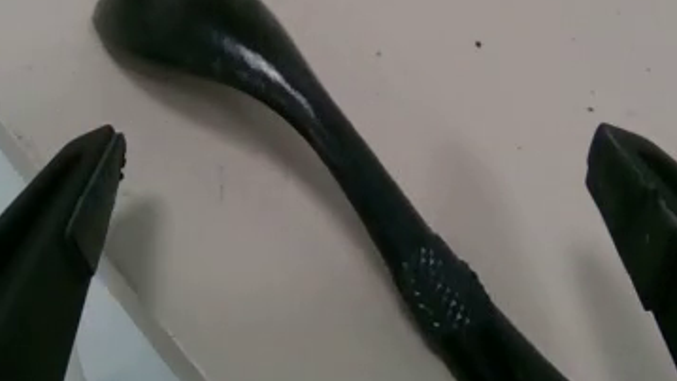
Which of the point at (355, 368) or the point at (476, 142) is the shorter distance from the camera? The point at (355, 368) is nearer.
Depth to the point at (276, 376), please. About 11.7 cm.
Where along the depth axis is the spoon near (338, 159), counting from the camera? Roughly 12.7 cm.
Of the point at (251, 10) and the point at (470, 355), which is a longer way from the camera? I think the point at (251, 10).
Give me the range from the camera to the point at (385, 215). About 12.4 cm.
